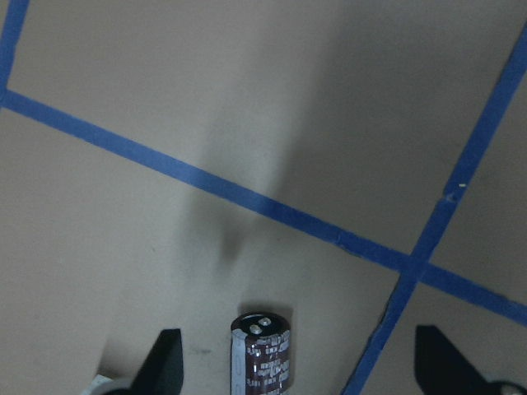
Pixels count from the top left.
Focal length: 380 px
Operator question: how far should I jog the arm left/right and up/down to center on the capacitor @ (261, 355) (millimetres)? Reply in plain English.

14 mm left and 19 mm down to line up with the capacitor @ (261, 355).

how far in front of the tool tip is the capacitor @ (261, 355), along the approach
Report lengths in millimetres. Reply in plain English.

About 18 mm along the axis.

